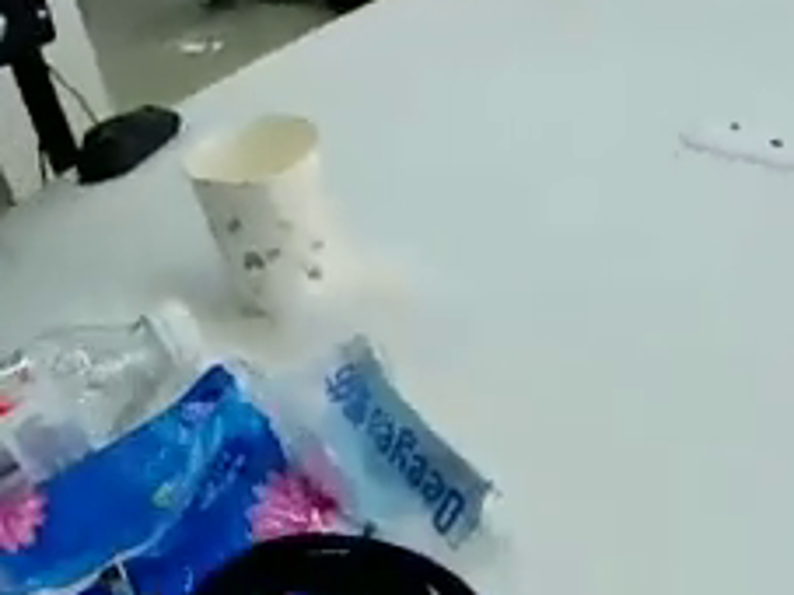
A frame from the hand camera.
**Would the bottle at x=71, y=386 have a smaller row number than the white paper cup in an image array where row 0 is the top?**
no

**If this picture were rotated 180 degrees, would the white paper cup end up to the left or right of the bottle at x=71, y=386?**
left

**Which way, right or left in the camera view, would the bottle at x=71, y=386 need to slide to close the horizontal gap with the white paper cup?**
right

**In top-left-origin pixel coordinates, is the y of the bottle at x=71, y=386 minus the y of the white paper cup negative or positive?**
positive

